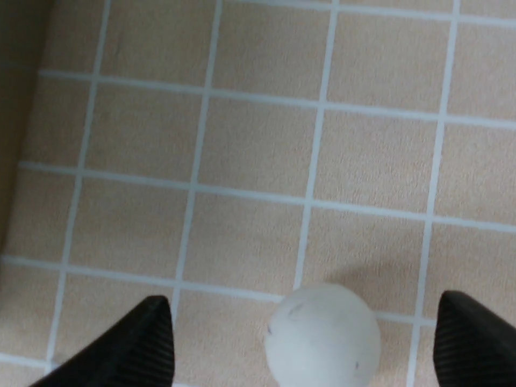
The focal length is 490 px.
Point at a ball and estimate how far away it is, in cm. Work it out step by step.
Position in the image: (322, 340)
Edge pixels: (266, 335), (379, 335)
Apparent size = 379 - 266 = 113 px
Actual size ≈ 3.7 cm
Depth = focal length × actual size / apparent size = 490 × 3.7 / 113 = 16.0 cm
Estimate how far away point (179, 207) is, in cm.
19.7
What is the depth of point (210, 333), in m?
0.193
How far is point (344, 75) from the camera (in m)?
0.196
